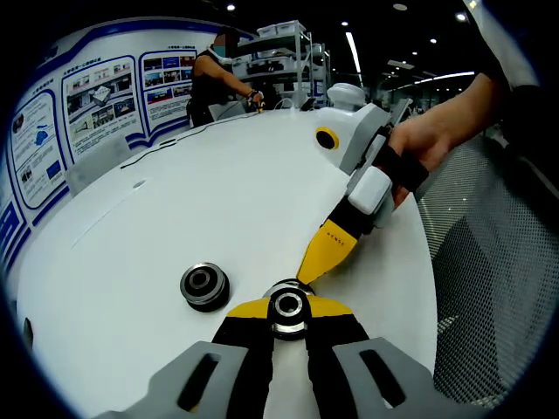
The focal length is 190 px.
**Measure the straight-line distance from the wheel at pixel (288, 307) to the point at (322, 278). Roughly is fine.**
5 centimetres

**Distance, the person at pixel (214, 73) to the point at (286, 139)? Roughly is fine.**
104 centimetres

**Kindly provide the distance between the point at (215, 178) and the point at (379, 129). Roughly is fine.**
30 centimetres

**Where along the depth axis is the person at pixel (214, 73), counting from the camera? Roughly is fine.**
98 centimetres

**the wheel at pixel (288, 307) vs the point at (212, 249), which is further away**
The point at (212, 249)

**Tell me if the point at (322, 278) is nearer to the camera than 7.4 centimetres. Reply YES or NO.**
NO

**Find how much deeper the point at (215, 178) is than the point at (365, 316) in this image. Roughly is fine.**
22 centimetres

